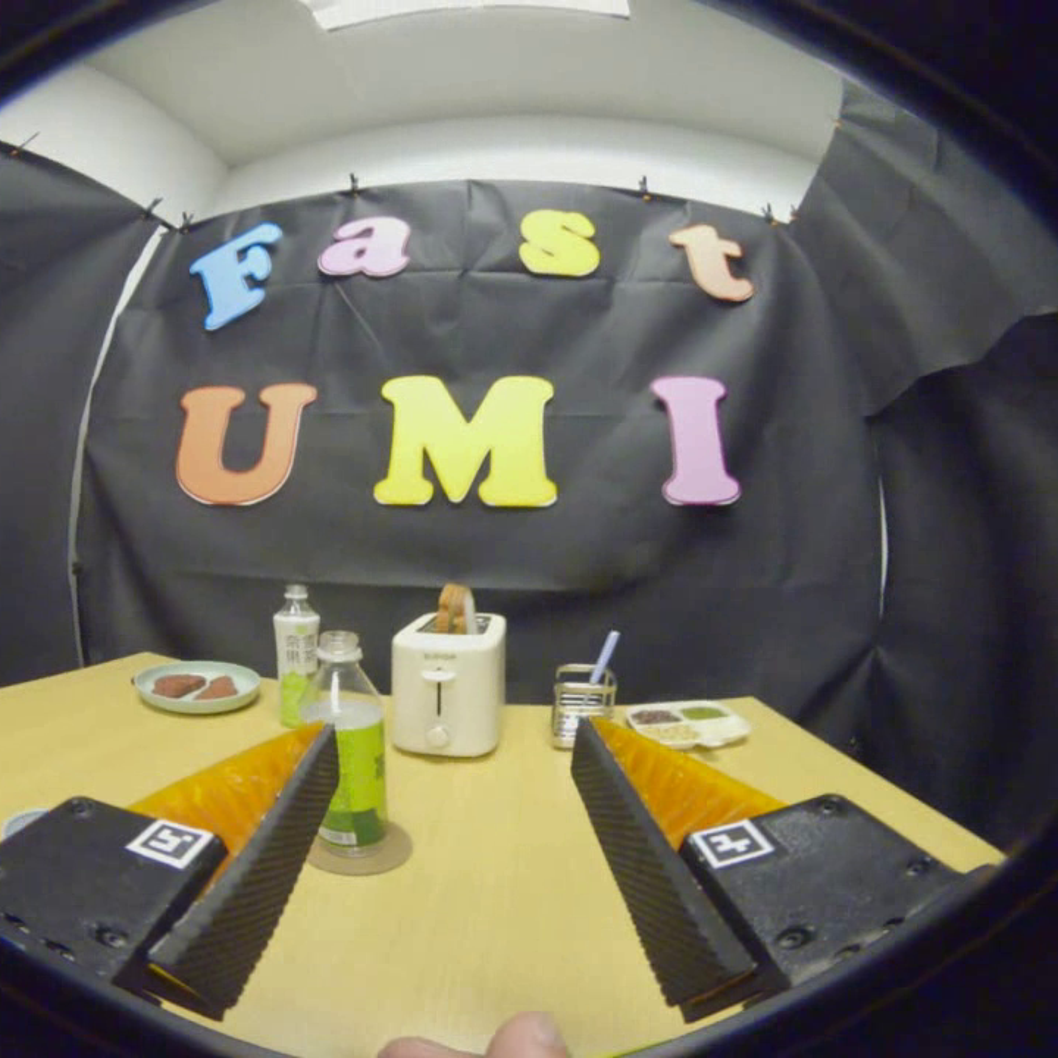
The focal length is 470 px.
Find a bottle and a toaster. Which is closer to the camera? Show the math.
Bottle: at (353, 757), depth ≈ 28.3 cm
Toaster: at (448, 684), depth ≈ 51.5 cm
Comparison: 28.3 < 51.5
Closer to the camera: bottle
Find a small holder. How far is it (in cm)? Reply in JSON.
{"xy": [582, 703], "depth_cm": 55.4}
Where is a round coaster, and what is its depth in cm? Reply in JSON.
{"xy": [368, 863], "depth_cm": 28.0}
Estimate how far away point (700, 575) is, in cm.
75.9
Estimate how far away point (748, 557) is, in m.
0.74
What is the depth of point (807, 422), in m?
0.72
